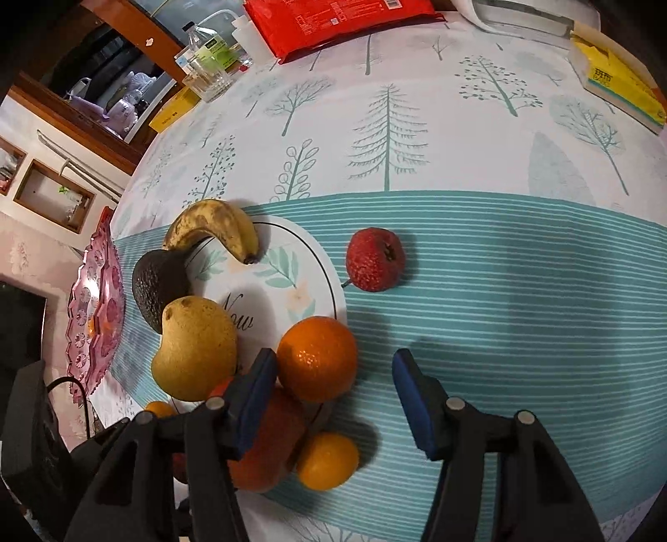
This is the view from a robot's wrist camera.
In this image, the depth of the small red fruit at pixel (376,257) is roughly 12.1cm.
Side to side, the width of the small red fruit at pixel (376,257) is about 3.1cm.
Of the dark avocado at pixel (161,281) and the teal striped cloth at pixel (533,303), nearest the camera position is the teal striped cloth.
